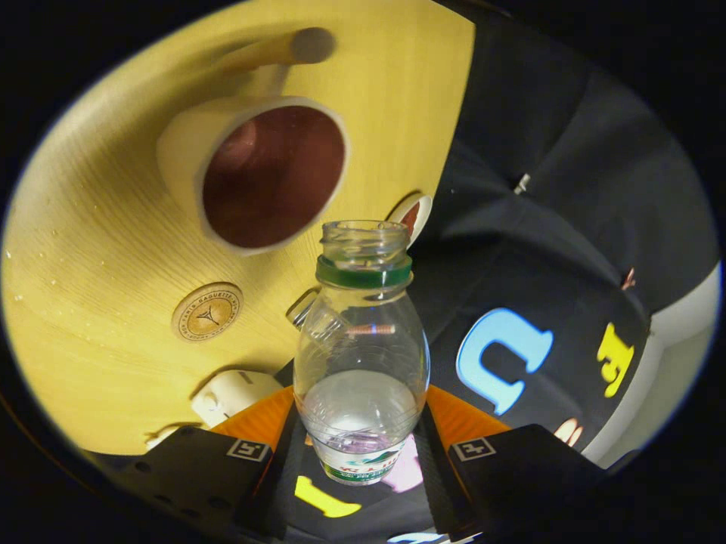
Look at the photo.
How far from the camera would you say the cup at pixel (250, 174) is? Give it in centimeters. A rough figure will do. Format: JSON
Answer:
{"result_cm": 15}
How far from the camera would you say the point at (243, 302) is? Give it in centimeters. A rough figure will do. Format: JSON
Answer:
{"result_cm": 32}
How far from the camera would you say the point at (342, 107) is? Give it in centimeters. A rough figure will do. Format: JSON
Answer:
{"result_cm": 22}
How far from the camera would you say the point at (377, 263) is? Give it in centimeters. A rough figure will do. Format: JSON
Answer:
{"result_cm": 8}
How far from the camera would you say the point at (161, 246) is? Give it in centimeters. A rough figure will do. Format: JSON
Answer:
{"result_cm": 17}
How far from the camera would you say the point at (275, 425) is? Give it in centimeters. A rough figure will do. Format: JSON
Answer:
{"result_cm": 9}
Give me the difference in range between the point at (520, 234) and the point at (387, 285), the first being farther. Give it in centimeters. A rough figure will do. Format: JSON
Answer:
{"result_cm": 71}
